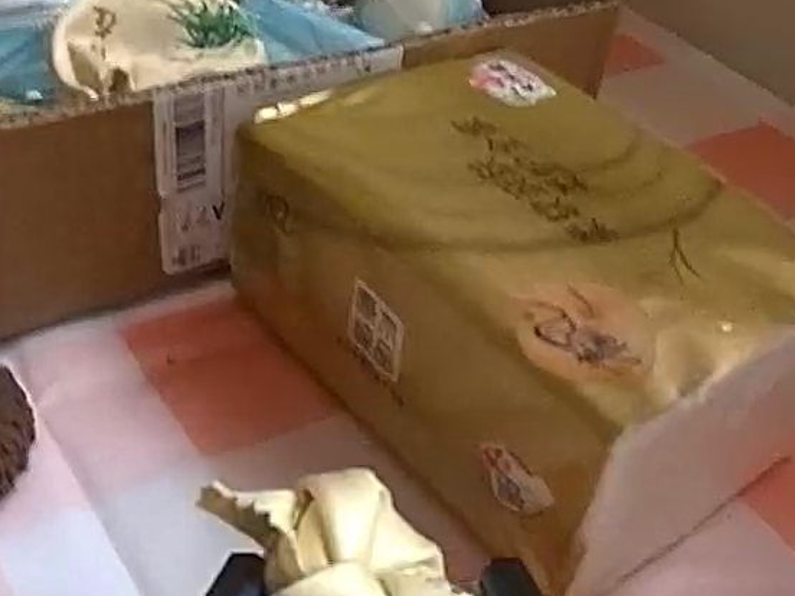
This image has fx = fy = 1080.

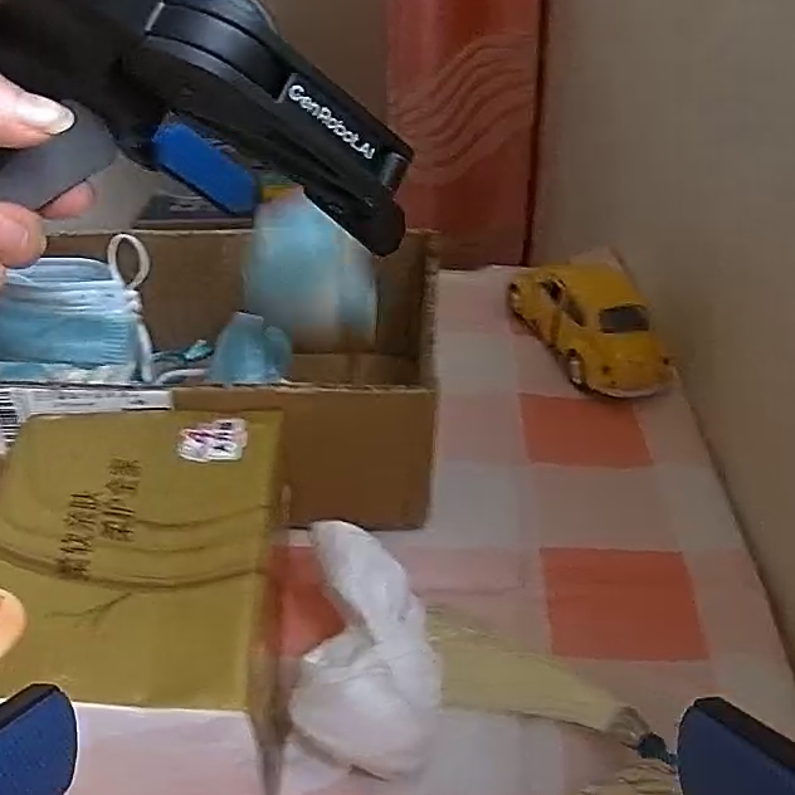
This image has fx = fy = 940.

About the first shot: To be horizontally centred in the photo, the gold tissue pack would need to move left.
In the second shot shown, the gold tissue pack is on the left.
